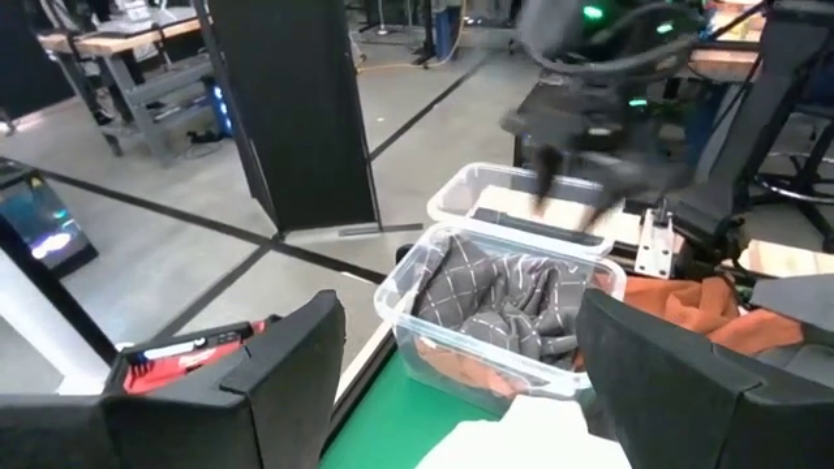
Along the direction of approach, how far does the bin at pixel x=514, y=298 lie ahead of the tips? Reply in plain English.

It's 37.0 centimeters.

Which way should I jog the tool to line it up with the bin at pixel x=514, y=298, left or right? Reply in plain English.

Looks like right.

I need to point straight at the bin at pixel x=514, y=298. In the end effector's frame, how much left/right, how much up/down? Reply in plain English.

Move 10.3 centimeters right and 19.4 centimeters down.

